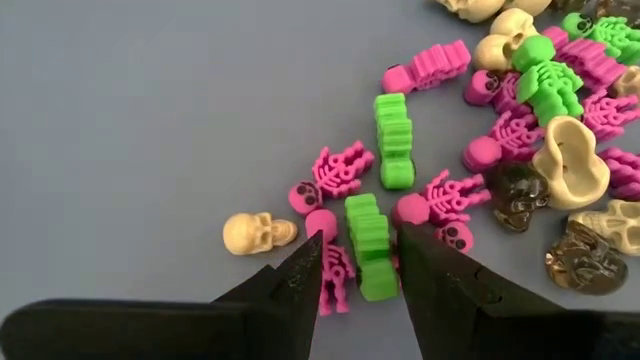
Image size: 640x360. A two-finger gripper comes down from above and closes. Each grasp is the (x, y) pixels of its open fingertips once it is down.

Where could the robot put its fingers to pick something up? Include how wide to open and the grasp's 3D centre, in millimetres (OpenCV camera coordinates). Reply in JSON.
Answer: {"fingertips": [[253, 282], [259, 191]], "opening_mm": 32, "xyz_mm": [-24, 18, 116]}

